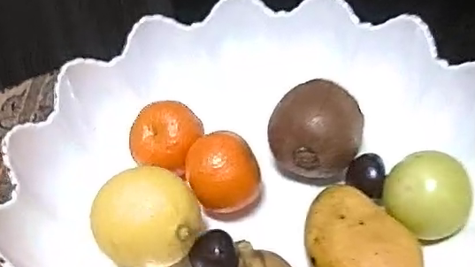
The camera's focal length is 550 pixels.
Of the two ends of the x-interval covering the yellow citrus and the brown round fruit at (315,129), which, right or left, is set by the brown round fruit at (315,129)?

Right.

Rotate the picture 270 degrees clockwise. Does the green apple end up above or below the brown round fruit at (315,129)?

Above.

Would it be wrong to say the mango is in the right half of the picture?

No.

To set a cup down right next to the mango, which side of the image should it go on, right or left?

Right.

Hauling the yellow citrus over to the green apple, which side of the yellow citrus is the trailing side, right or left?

Left.

